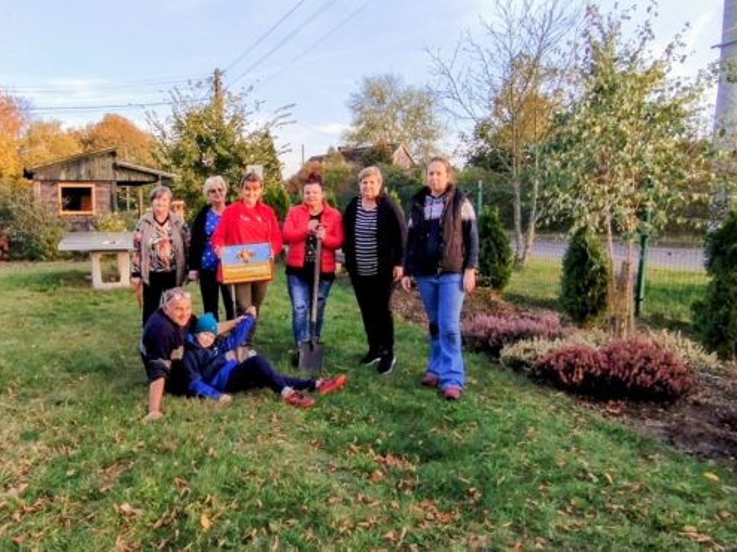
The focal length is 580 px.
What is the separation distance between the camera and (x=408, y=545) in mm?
2521

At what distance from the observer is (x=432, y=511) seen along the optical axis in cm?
278

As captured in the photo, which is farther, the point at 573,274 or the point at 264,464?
the point at 573,274

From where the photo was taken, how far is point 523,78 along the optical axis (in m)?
12.4

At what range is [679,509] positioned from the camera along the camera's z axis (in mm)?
2820

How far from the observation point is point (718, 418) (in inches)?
160

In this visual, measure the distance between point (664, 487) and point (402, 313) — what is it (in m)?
4.82

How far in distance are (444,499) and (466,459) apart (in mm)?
436

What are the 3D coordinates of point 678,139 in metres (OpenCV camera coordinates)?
(2.83, -1.26, 5.60)

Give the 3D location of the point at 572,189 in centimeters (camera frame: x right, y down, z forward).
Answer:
(195, -83, 578)

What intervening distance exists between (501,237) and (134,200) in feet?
61.1

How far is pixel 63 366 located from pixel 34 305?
11.4 ft

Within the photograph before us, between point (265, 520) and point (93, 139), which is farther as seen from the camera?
point (93, 139)

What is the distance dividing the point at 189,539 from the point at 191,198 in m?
13.1

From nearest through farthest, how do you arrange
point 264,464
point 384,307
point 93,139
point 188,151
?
1. point 264,464
2. point 384,307
3. point 188,151
4. point 93,139

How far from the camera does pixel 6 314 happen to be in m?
7.10

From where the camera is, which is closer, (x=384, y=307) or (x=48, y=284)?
(x=384, y=307)

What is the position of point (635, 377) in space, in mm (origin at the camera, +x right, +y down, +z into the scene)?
(1915, 735, 4386)

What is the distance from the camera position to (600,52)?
5632mm

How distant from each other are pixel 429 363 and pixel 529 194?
9173mm

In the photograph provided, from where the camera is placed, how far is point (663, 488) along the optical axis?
3.01 m

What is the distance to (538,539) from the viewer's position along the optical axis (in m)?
2.58

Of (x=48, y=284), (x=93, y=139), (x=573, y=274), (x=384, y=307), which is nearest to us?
(x=384, y=307)
